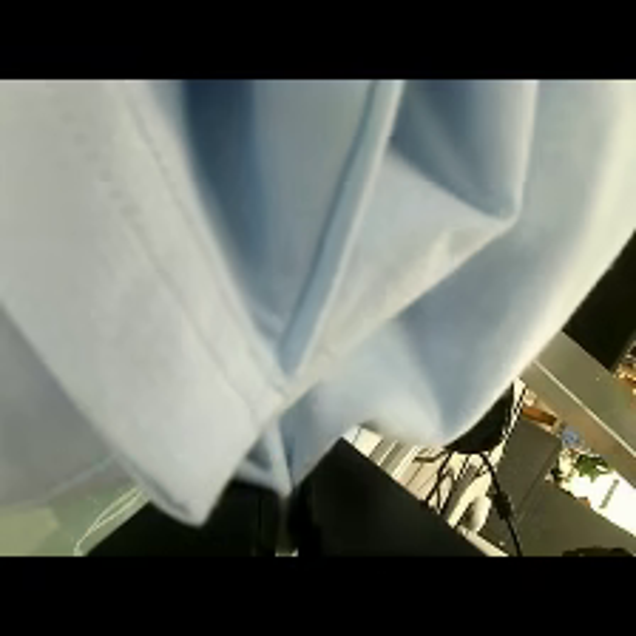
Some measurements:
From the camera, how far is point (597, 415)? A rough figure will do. 32 centimeters.
